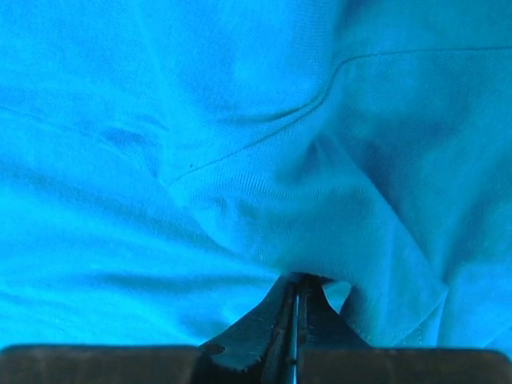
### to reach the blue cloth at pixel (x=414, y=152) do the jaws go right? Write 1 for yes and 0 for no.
1

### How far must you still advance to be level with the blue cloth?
The forward offset of the blue cloth from the gripper's fingertips along the tool axis is 0.5 inches.

